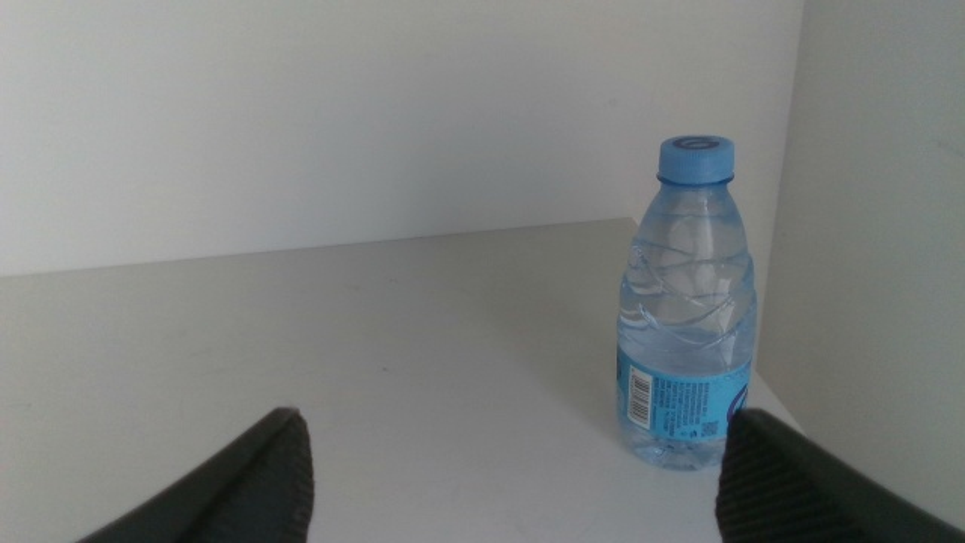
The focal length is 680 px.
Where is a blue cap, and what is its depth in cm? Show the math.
Pixel: (695, 156)
Edges: (659, 160), (733, 160)
Size in the image = 733 - 659 = 74 px
True size ≈ 3.1 cm
Distance from the camera = focal length · true size / size in the image = 680 · 3.1 / 74 = 28.5 cm
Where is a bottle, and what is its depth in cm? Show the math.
Pixel: (688, 296)
Edges: (683, 470), (692, 136)
Size in the image = √((692 - 683)² + (470 - 136)²) = 334 px
True size ≈ 16.5 cm
Distance from the camera = focal length · true size / size in the image = 680 · 16.5 / 334 = 33.6 cm
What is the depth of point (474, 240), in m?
0.642
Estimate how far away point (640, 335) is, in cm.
33.3
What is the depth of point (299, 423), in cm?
11.0
